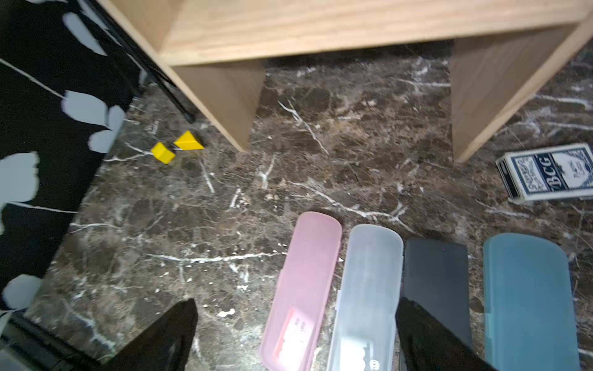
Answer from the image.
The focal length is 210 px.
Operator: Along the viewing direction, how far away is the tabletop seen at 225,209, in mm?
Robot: Depth: 404 millimeters.
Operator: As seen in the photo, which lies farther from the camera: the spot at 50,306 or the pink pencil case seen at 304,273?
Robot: The spot at 50,306, I'd say.
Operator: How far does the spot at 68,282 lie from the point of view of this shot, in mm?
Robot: Depth: 449 millimeters.
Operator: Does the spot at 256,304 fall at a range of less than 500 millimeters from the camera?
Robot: Yes.
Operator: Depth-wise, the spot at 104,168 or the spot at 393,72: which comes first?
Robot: That would be the spot at 393,72.
